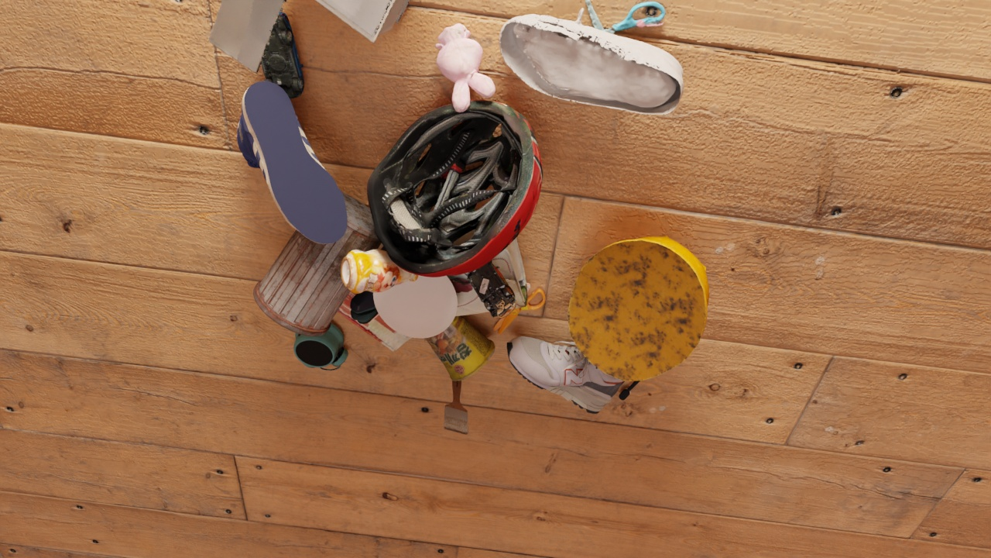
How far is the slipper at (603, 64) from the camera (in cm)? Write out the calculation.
Opposite edges: (499, 36), (683, 73)
Real span across the line of sight ≈ 24.0 cm
Apparent span = √((683 − 499)² + (73 − 36)²) = 188 px
Focal length ≈ 710 px
Depth = focal length × real span ÷ apparent span = 710 × 24.0 ÷ 188 = 90.6 cm
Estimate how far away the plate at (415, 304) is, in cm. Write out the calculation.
Opposite edges: (374, 304), (457, 304)
Real span across the line of sight ≈ 12.9 cm
Apparent span = 457 − 374 = 83 px
Depth = focal length × real span ÷ apparent span = 710 × 12.9 ÷ 83 = 110.3 cm
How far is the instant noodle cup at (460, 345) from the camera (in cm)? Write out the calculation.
Opposite edges: (449, 376), (493, 343)
Real span across the line of sight ≈ 9.6 cm
Apparent span = √((493 − 449)² + (376 − 343)²) = 55 px
Depth = focal length × real span ÷ apparent span = 710 × 9.6 ÷ 55 = 123.9 cm
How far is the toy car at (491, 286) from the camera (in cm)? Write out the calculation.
Opposite edges: (478, 268), (508, 312)
Real span across the line of sight ≈ 7.8 cm
Apparent span = √((508 − 478)² + (312 − 268)²) = 53 px
Depth = focal length × real span ÷ apparent span = 710 × 7.8 ÷ 53 = 104.5 cm
